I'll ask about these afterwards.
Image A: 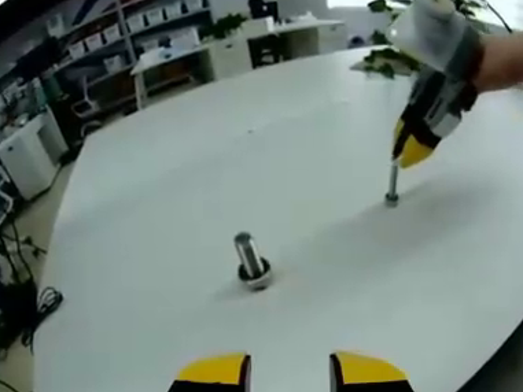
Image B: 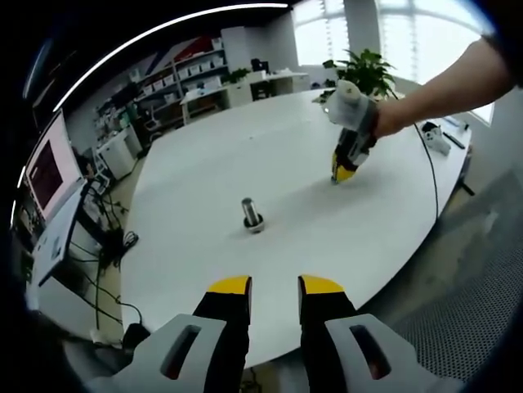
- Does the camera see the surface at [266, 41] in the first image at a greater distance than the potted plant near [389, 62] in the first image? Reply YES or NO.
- YES.
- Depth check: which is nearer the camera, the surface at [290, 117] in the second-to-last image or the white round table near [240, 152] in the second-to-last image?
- The white round table near [240, 152] in the second-to-last image.
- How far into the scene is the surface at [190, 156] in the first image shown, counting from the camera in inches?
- 23.4 inches.
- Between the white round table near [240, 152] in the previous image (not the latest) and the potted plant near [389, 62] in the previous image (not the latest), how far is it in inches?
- 23.6 inches.
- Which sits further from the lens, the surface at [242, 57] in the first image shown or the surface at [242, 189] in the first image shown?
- The surface at [242, 57] in the first image shown.
